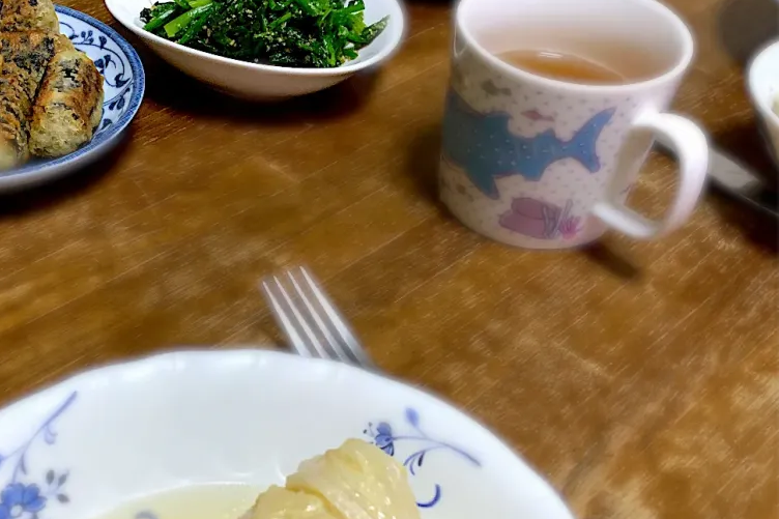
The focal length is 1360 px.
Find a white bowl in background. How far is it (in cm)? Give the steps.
Location: (249, 73)
Endpoints: (105, 1), (398, 47)
Size in pixels = √((398 − 105)² + (47 − 1)²) = 297 px
Real size ≈ 11.5 cm
Depth = focal length × real size / size in pixels = 1360 × 11.5 / 297 = 52.7 cm
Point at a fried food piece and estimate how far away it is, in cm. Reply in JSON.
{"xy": [6, 108], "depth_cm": 45.8}
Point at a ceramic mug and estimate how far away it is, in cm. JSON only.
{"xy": [559, 122], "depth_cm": 42.8}
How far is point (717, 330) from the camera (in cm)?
44.6
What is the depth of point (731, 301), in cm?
45.6
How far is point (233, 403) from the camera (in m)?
0.38
